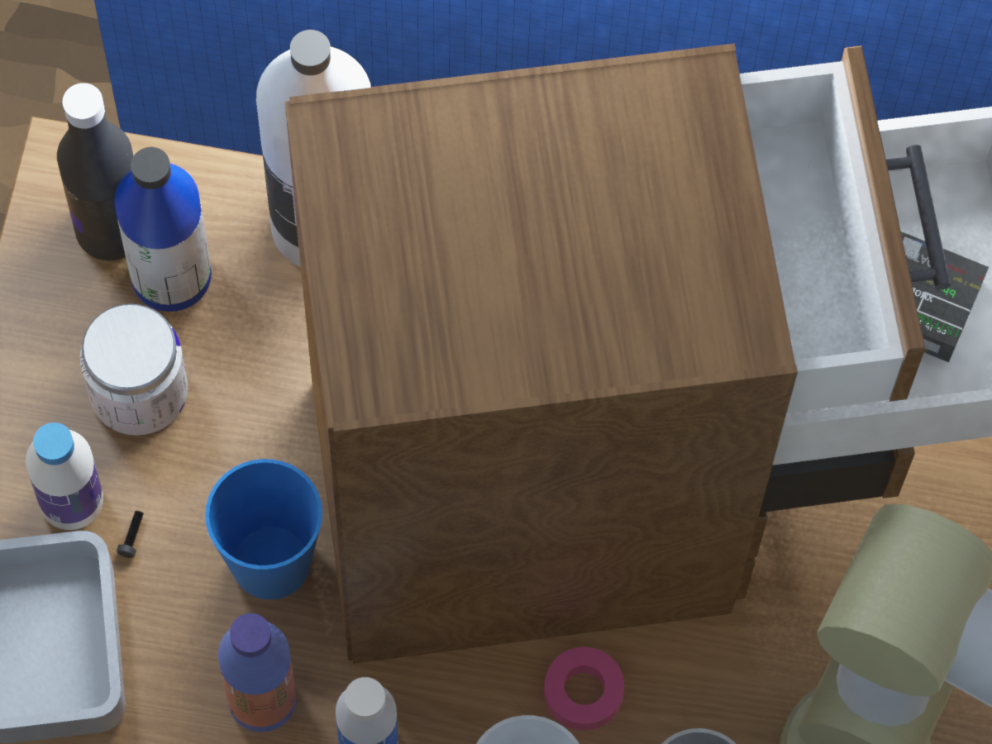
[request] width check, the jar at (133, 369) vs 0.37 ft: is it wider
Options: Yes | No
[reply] No
